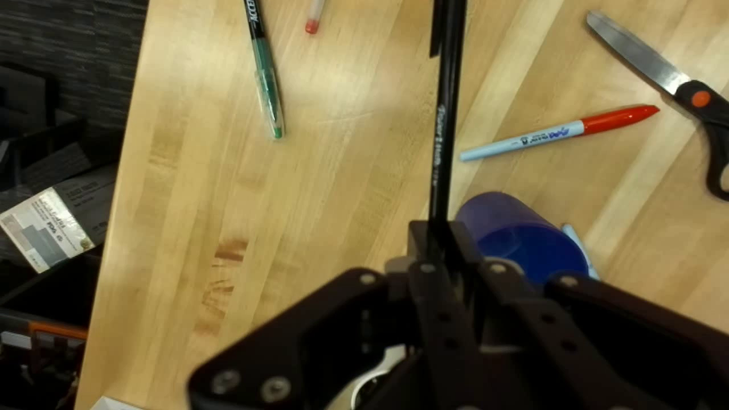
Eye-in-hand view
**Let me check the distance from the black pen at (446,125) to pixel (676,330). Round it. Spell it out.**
Nine centimetres.

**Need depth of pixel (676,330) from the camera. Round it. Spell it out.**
Ten centimetres.

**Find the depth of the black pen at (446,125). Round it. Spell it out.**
Fifteen centimetres.

